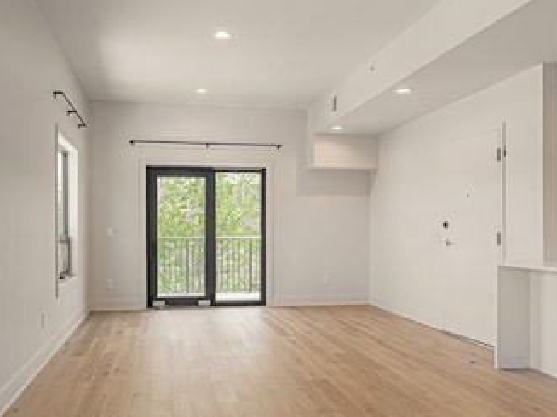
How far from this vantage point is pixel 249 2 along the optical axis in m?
3.98

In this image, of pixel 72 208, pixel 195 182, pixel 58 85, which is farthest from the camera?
pixel 195 182

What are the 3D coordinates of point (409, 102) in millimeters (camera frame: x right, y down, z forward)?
(1395, -1114, 5530)

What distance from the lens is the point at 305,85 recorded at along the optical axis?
252 inches

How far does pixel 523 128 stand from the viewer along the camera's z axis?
4.33m

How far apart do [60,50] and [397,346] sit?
13.9 ft

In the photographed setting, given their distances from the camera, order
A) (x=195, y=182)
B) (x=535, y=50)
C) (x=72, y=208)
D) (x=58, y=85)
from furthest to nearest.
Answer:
(x=195, y=182) > (x=72, y=208) > (x=58, y=85) > (x=535, y=50)

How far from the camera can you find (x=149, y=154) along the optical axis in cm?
726

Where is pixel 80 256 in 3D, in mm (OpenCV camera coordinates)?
(-2420, 592, 6328)

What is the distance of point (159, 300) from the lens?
7326mm

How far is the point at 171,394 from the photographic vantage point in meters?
3.50

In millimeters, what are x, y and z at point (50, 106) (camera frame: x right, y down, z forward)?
(-1955, -870, 4491)

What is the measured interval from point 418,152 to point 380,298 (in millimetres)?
2257

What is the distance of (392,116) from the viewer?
20.4 feet

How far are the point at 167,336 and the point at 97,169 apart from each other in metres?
2.84

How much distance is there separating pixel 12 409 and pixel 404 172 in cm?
508

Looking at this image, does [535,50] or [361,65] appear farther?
[361,65]

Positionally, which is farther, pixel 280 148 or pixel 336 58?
pixel 280 148

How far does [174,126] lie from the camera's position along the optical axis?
7347mm

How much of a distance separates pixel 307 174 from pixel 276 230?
95cm

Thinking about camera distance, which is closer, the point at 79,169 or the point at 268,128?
the point at 79,169

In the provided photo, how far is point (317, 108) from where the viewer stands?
719 cm

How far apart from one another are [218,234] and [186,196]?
2.38 ft
